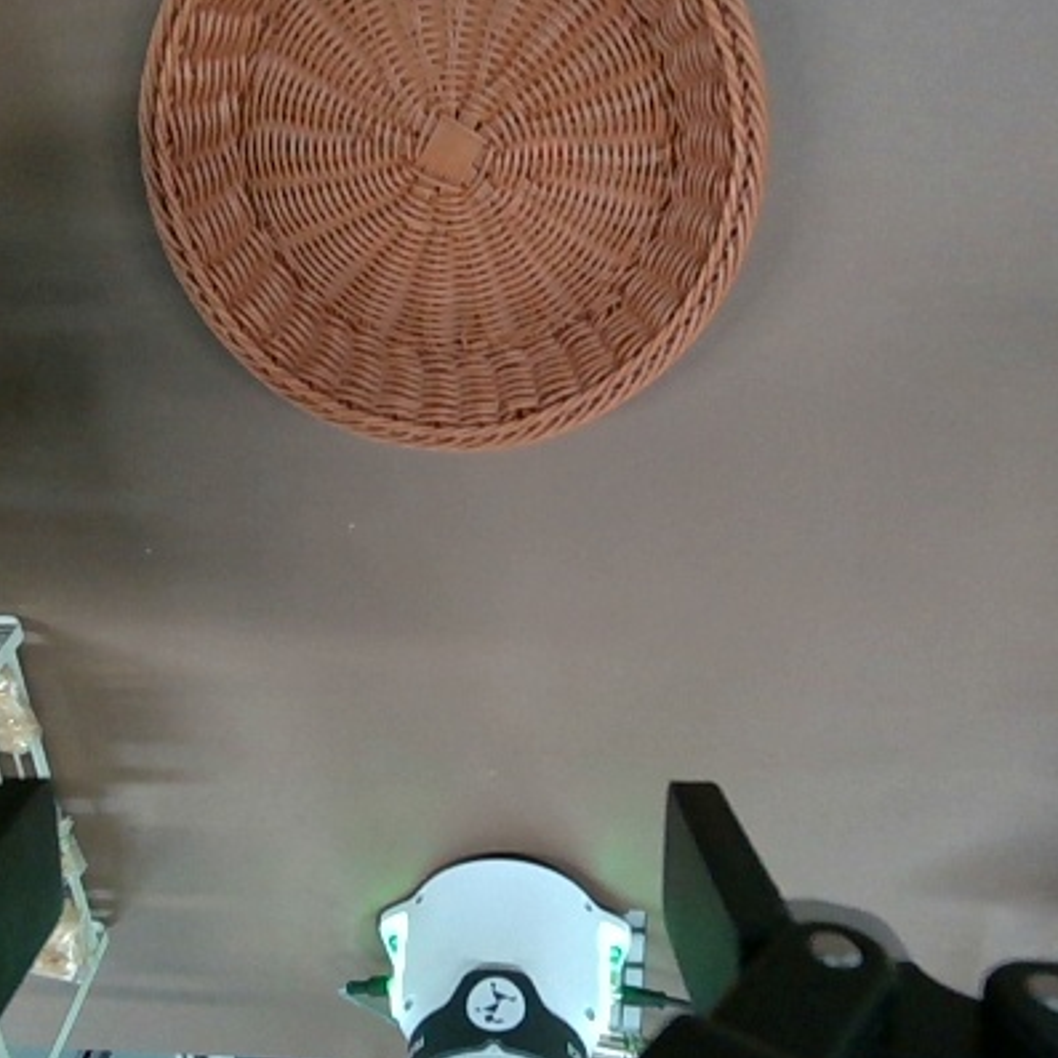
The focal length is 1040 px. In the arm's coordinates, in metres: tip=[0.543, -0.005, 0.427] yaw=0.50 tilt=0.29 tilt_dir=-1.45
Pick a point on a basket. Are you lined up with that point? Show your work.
Basket: pixel (454, 129)
Where the gripper would land: (504, 234)
Error right in the picture ≈ -0.026 m
Error up in the picture ≈ 0.053 m
Picture right, in the arm's axes = (cos(yaw), sin(yaw)) = (cos(0.50), sin(0.50)) = (0.878, 0.479)
Picture up, in the arm's axes = (-sin(yaw), cos(yaw)) = (-0.479, 0.878)
Move = error right × picture right + error up × picture up = -0.026 × (0.878, 0.479) + 0.053 × (-0.479, 0.878) = (-0.048, 0.034) m
Target = tip + move = (0.543, -0.005) + (-0.048, 0.034) = (0.495, 0.029) m
Length of the move = √((-0.048)² + 0.034²) = 0.059 m
Lined up (within 0.02 m)? 0.059 ≥ 0.02, so no
